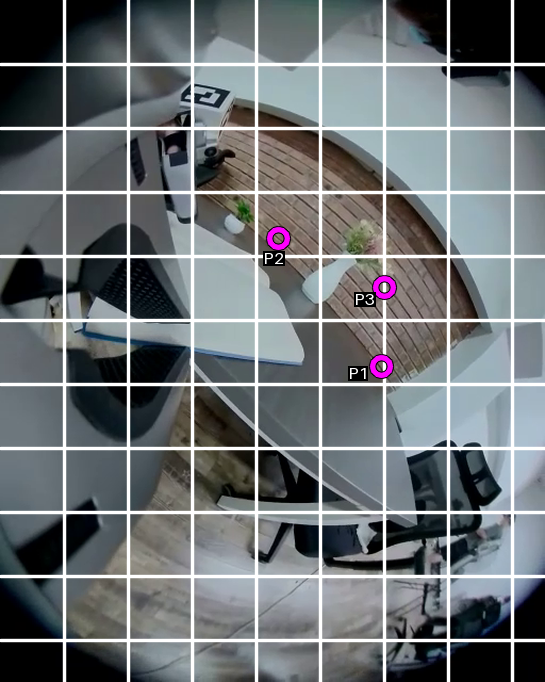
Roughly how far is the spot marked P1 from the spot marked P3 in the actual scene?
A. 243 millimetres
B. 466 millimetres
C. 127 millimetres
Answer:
B
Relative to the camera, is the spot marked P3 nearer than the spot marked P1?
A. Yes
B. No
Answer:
A
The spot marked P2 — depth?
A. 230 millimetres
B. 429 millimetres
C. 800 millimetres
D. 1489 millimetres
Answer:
C
